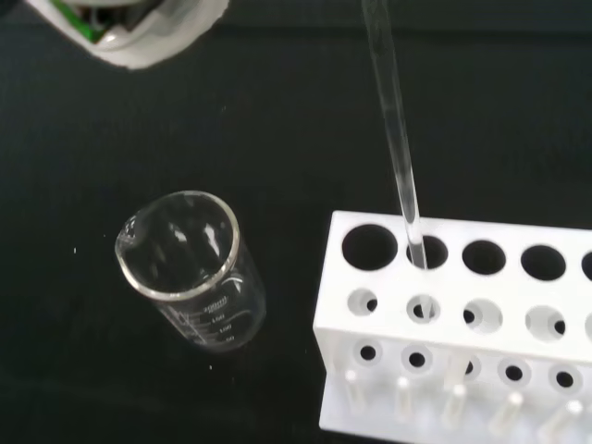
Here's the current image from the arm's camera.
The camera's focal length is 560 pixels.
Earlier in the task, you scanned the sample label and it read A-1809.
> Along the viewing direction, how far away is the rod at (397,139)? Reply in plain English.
23.4 centimeters, roughly.
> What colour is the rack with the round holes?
The rack is white.
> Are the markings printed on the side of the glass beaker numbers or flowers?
Numbers
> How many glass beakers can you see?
One
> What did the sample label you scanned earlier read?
The sample label read A-1809.
